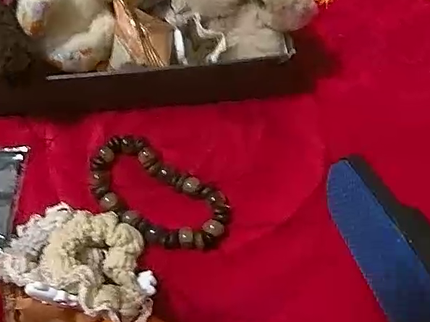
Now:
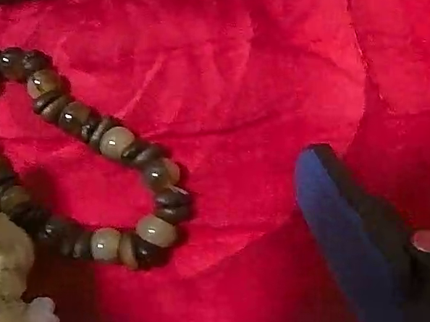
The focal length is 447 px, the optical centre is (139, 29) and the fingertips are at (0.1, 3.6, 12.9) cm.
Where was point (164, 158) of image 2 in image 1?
[217, 191]
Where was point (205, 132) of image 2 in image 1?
[238, 179]
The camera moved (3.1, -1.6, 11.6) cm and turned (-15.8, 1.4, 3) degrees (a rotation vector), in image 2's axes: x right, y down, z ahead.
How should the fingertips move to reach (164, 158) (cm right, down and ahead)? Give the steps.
In image 1: (217, 191)
Lens distortion: too large to triangulate
Estimated depth ~ 12.0 cm
Right of the camera = (x - centre x) * depth / focal length = (164 - 139) * 12.0 / 447 = 0.7 cm
Down from the camera = (y - centre y) * depth / focal length = (158 - 29) * 12.0 / 447 = 3.5 cm
Offset = (right, down, depth) - fingertips = (0.7, 3.5, 12.0) - (0.1, 3.6, 12.9) = (0.6, -0.1, -0.9) cm
Between the fingers? yes
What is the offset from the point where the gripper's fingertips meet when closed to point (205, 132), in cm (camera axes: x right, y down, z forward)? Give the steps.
In image 1: (238, 179)
Lens distortion: too large to triangulate
Estimated depth ~ 12.4 cm
Right of the camera = (x - centre x) * depth / focal length = (205 - 139) * 12.4 / 447 = 1.8 cm
Down from the camera = (y - centre y) * depth / focal length = (132 - 29) * 12.4 / 447 = 2.9 cm
Offset = (right, down, depth) - fingertips = (1.8, 2.9, 12.4) - (0.1, 3.6, 12.9) = (1.7, -0.7, -0.5) cm
Between the fingers? yes
